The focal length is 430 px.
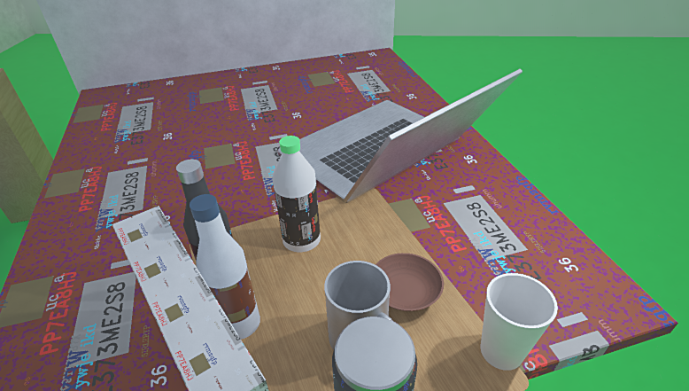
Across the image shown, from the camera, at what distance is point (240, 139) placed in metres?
1.035

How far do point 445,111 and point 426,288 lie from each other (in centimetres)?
28.8

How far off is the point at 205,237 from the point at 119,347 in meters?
0.251

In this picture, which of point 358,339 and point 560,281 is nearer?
point 358,339

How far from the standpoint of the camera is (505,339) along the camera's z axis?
51.8 centimetres

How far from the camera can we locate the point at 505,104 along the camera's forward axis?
104.49 inches

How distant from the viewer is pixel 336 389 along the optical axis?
44.8 cm

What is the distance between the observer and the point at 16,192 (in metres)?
1.830

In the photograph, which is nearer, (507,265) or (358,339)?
(358,339)

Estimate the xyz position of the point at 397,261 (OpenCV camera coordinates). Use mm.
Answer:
(85, 106, 697)

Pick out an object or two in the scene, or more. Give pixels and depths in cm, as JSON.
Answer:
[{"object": "bowl", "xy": [412, 281], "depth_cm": 68.2}, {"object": "bottle", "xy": [296, 198], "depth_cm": 66.7}, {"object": "jar", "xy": [374, 368], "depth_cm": 41.9}, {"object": "laptop", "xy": [399, 152], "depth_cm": 75.2}]

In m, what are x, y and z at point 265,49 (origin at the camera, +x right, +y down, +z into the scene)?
(-0.248, -0.458, 1.356)

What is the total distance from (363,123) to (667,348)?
1223 mm

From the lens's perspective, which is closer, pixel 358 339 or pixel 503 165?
pixel 358 339

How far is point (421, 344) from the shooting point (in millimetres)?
600

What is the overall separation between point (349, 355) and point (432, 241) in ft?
1.204

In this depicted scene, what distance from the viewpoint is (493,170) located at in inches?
35.95

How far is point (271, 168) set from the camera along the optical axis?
0.941 metres
